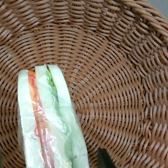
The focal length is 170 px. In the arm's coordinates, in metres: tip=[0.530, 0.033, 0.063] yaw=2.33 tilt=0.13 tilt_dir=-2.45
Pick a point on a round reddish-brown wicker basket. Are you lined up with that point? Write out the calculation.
Round reddish-brown wicker basket: pixel (129, 69)
Going straight down, the gripper lands at: (47, 144)
Offset right in the picture ≈ 0.101 m
Offset up in the picture ≈ 0.074 m
Picture right, in the arm's axes = (cos(yaw), sin(yaw)) = (cos(2.33), sin(2.33)) = (-0.688, 0.725)
Picture up, in the arm's axes = (-sin(yaw), cos(yaw)) = (-0.725, -0.688)
Move = offset right × picture right + offset up × picture up = 0.101 × (-0.688, 0.725) + 0.074 × (-0.725, -0.688) = (-0.123, 0.022) m
Goal = tip + move = (0.530, 0.033) + (-0.123, 0.022) = (0.407, 0.055) m
Distance to move = √((-0.123)² + 0.022²) = 0.125 m
Lined up (within 0.02 m)? 0.125 ≥ 0.02, so no
